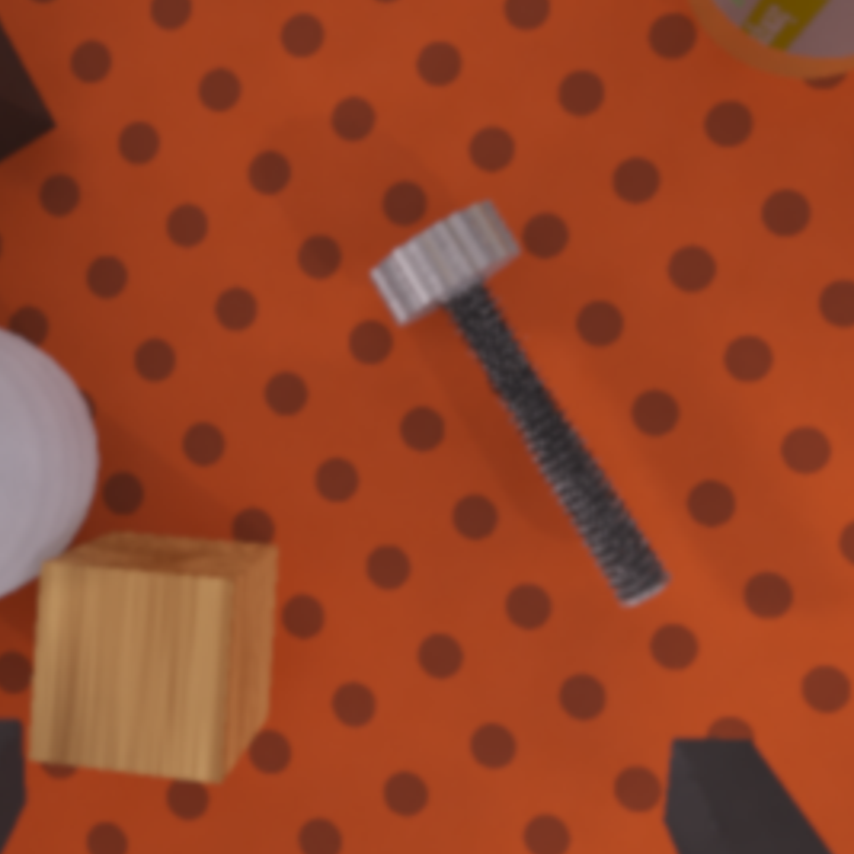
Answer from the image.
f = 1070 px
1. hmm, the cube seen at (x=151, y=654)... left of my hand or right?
left
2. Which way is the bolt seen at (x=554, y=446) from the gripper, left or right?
right
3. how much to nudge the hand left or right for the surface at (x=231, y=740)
0.9in left
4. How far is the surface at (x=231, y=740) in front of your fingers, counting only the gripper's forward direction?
around 2.7in
